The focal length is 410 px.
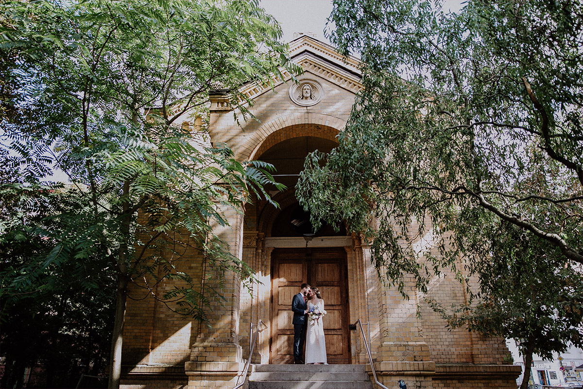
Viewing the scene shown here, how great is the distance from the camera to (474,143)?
6.35 metres

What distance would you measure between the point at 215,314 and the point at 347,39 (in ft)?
19.6

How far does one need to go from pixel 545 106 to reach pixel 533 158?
5.73 feet

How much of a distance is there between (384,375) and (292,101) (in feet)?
21.9

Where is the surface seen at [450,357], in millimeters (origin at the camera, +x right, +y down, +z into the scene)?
(3692, 3771, 9578)

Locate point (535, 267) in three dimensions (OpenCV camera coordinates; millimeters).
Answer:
(3932, 1178, 6648)

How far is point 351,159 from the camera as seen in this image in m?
6.37

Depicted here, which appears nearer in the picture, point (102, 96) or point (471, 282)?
point (102, 96)

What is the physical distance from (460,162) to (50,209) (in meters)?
7.11

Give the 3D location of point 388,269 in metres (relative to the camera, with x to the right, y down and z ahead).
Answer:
(1.64, 1.27, 6.99)

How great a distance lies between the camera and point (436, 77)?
654 cm

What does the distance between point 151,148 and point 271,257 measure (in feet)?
27.1

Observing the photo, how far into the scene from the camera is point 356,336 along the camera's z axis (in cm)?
1202

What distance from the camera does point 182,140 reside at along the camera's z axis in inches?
258

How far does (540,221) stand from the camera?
6.44m

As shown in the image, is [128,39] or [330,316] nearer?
[128,39]

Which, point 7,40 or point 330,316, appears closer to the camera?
point 7,40

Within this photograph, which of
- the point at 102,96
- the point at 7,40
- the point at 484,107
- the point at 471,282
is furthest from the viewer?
the point at 471,282

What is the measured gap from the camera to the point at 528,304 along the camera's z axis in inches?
288

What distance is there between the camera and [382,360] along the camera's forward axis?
826 cm

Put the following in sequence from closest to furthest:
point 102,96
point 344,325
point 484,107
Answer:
point 484,107, point 102,96, point 344,325

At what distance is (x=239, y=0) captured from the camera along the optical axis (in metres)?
7.42

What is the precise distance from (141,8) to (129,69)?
2037 mm
